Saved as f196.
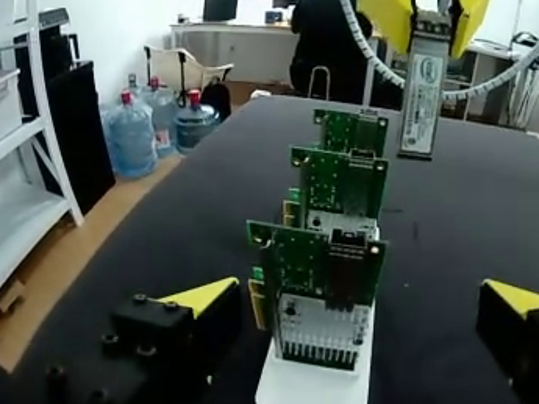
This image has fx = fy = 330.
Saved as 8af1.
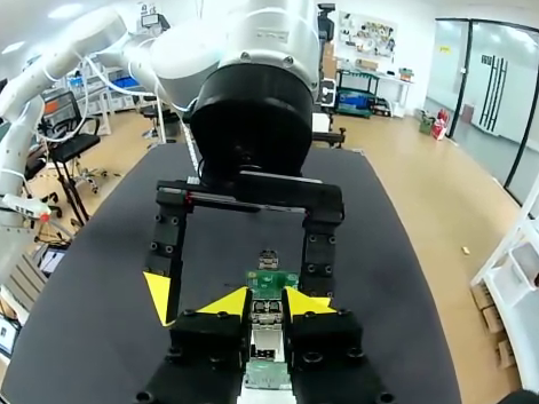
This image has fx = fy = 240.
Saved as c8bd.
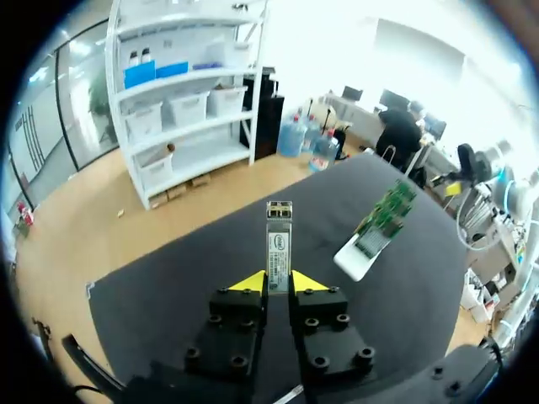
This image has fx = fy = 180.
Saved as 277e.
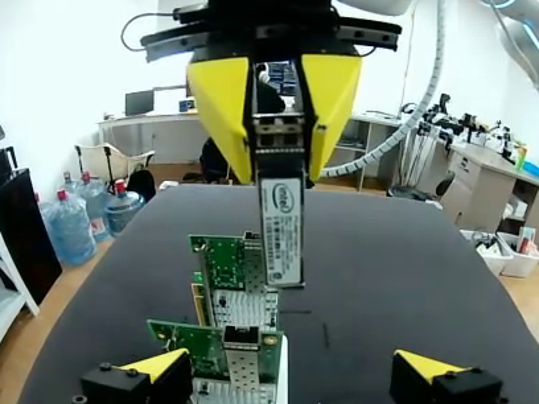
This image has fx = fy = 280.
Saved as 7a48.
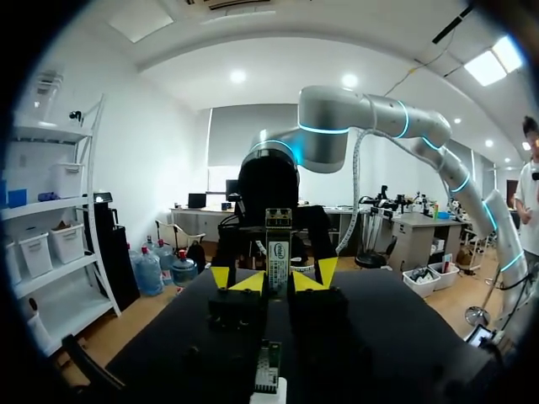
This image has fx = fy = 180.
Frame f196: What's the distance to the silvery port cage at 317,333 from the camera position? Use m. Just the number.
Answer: 0.180
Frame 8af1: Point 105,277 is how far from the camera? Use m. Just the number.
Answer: 0.325
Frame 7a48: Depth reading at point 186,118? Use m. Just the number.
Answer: 2.519
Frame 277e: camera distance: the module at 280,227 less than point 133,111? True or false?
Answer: True
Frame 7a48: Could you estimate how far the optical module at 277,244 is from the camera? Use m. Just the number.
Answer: 0.100
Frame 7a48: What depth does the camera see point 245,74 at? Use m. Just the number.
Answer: 1.835
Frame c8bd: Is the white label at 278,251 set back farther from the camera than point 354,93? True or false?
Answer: False
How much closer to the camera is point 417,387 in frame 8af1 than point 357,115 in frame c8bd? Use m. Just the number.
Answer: 2.604
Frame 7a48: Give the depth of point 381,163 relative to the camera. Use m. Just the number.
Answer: 2.638
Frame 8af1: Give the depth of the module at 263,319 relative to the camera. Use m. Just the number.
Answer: 0.116
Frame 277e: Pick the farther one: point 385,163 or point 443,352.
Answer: point 385,163
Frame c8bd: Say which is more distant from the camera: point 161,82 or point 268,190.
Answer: point 268,190
